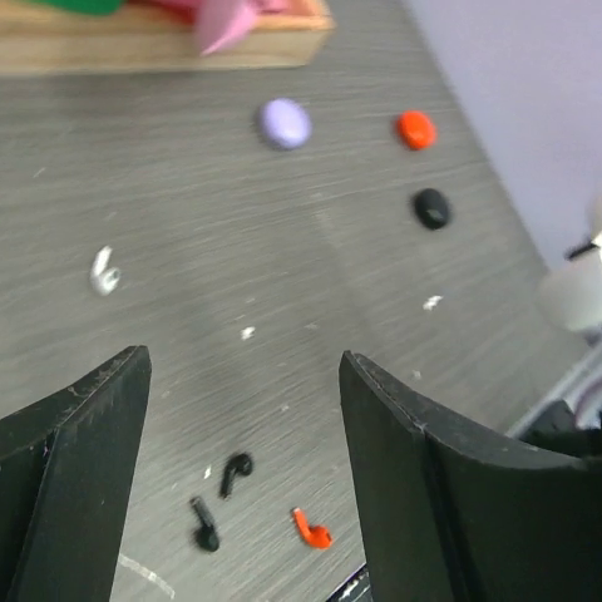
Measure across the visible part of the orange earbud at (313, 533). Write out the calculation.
Physical size ≈ 3.0 cm
Edge pixels: (295, 520), (330, 546)
Size in pixels = sqrt((330 - 295)^2 + (546 - 520)^2) = 44 px
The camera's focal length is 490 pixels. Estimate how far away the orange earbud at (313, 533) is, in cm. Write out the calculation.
Depth = focal length * physical size / size in pixels = 490 * 3.0 / 44 = 33.4 cm
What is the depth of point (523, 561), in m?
0.057
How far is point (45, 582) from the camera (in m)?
0.079
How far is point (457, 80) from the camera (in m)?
0.728
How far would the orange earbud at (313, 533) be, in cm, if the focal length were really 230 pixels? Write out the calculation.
Depth = focal length * physical size / size in pixels = 230 * 3.0 / 44 = 15.7 cm
